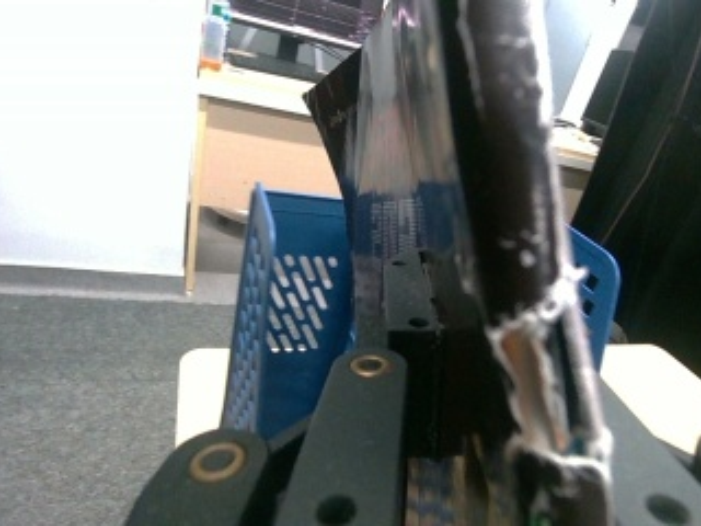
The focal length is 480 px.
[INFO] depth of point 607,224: 164.2 centimeters
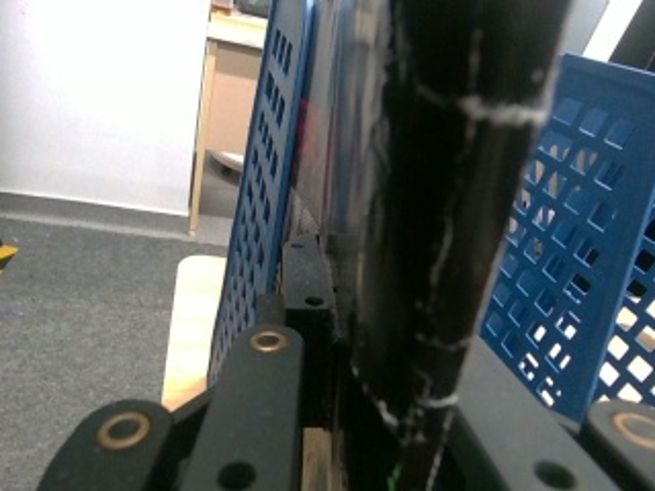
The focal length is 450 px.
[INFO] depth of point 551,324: 25.0 centimeters
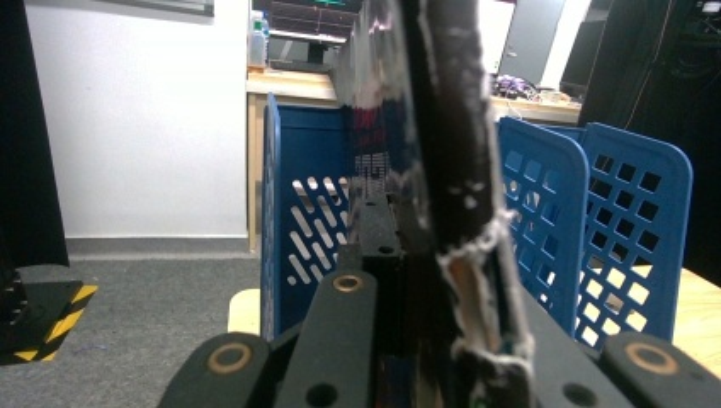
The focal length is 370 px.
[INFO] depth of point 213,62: 128.2 centimeters
